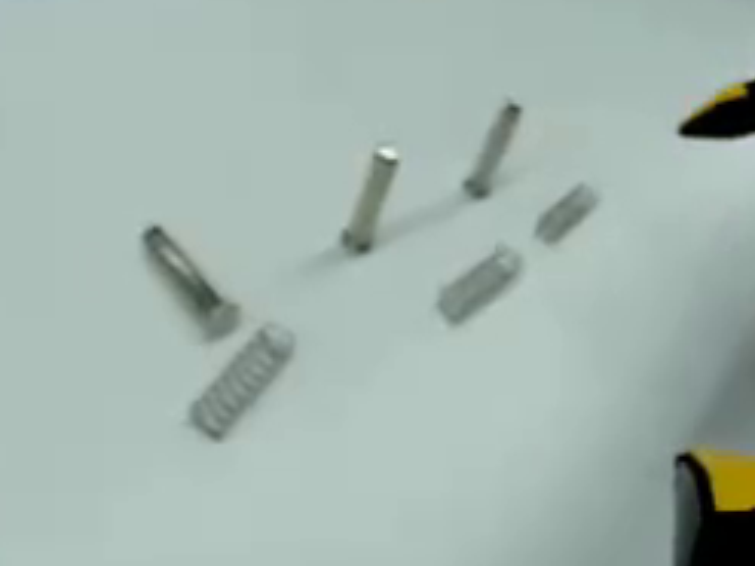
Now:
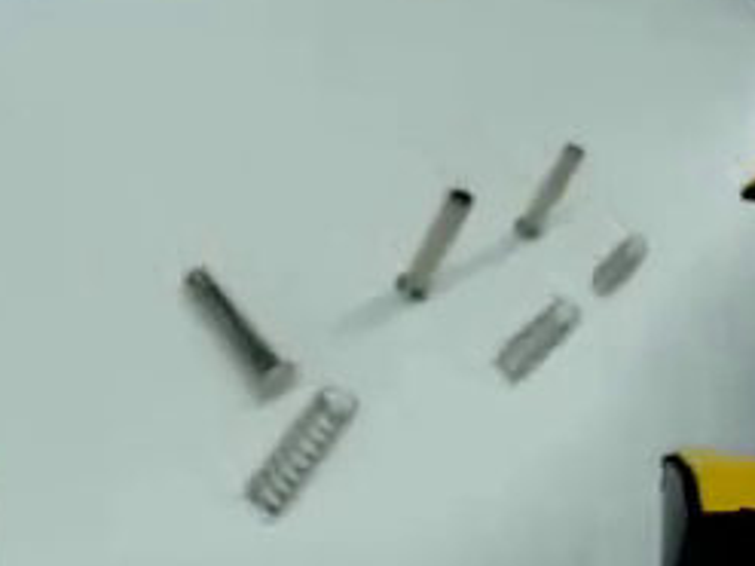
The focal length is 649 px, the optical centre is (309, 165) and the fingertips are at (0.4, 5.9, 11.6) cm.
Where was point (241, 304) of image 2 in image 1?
[191, 255]
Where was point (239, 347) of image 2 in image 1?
[187, 290]
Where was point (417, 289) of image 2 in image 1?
[361, 243]
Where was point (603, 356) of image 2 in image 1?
[552, 302]
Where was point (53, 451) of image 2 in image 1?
[25, 415]
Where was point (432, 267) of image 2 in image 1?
[372, 221]
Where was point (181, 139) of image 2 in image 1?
[146, 118]
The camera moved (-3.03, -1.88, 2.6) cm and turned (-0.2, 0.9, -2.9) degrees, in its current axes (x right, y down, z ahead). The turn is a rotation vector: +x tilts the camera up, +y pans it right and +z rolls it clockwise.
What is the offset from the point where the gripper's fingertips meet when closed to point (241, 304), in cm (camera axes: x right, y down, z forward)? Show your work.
Match in image 1: (191, 255)
Lens distortion: small
Without the rotation = (191, 255) rotated by (0.2, -0.9, 2.9) degrees = (176, 247)
Disparity in x = 176 - 241 = -65 px
Pixels from centre = 176 - 309 = -133 px
Depth = (focal length * move right - pixels from centre * move ahead) / disparity = (649 * (-3.03) - (-133) * 2.6) / (-65) = (-1966.47 - (-345.8)) / (-65) = -1620.67 / (-65) = 24.9 cm
Right of the camera = (x - centre x) * depth / focal length = (241 - 309) * 24.9 / 649 = -2.6 cm
Down from the camera = (y - centre y) * depth / focal length = (304 - 165) * 24.9 / 649 = 5.3 cm
Offset = (right, down, depth) - fingertips = (-2.6, 5.3, 24.9) - (0.4, 5.9, 11.6) = (-3.0, -0.6, 13.3) cm
If I closed now, would that point be between the fingertips? no
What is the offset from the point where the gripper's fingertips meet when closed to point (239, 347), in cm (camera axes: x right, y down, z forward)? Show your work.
Match in image 1: (187, 290)
Lens distortion: small
Without the rotation = (187, 290) rotated by (0.2, -0.9, 2.9) degrees = (170, 281)
Disparity in x = 170 - 239 = -69 px
Pixels from centre = 170 - 309 = -139 px
Depth = (focal length * move right - pixels from centre * move ahead) / disparity = (649 * (-3.03) - (-139) * 2.6) / (-69) = (-1966.47 - (-361.4)) / (-69) = -1605.07 / (-69) = 23.3 cm
Right of the camera ~ -2.6 cm
Down from the camera ~ 6.7 cm
Offset = (right, down, depth) - fingertips = (-2.6, 6.7, 23.3) - (0.4, 5.9, 11.6) = (-3.0, 0.8, 11.7) cm
If I closed now, would that point be between the fingertips? no
